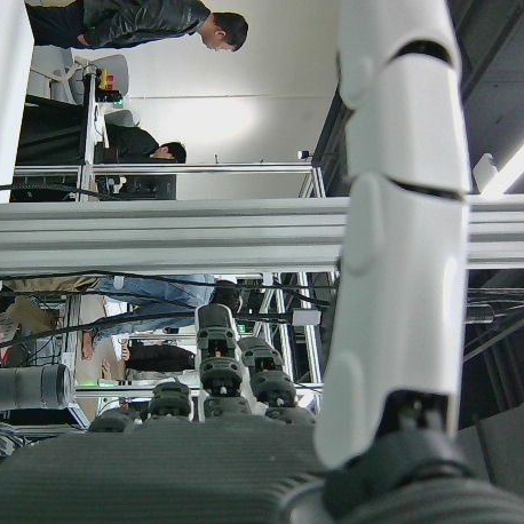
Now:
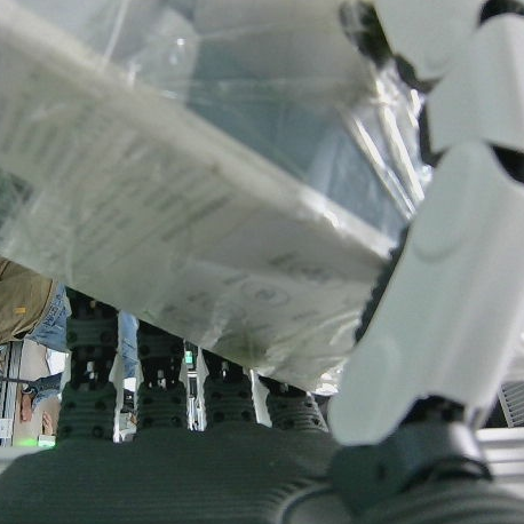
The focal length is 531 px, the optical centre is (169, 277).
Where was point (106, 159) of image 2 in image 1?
out of view
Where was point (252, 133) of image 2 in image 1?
out of view
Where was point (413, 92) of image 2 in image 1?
out of view
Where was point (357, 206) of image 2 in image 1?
out of view
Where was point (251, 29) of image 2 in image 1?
out of view
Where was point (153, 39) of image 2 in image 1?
out of view
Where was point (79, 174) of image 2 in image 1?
out of view
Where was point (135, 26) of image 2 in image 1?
out of view
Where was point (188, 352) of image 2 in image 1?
out of view
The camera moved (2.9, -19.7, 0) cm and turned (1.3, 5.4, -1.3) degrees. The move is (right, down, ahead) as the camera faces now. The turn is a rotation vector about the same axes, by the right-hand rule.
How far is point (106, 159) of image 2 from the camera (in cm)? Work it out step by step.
Same point in image 1: out of view, so can't triangulate
Depth by eye ~ 9.1 cm
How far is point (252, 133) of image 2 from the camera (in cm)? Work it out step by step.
Same point in image 1: out of view, so can't triangulate
Depth by eye ~ 9.6 cm
